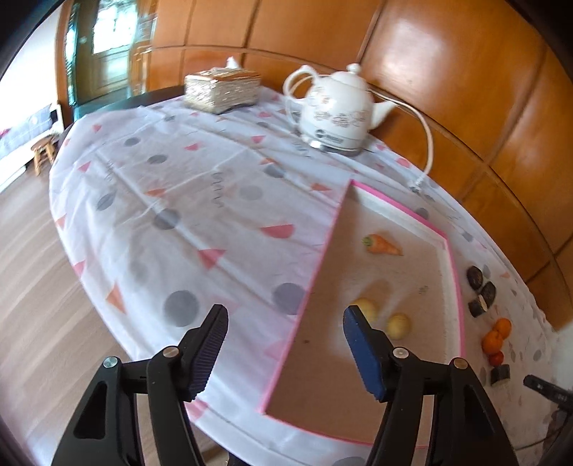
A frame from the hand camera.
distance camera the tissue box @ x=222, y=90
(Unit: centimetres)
38.9
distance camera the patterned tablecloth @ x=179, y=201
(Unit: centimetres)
23.1
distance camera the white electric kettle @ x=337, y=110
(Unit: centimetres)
34.3
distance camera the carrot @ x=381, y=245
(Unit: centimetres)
24.0
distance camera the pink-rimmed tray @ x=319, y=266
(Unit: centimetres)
18.3
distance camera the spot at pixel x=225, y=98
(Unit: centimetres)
41.3
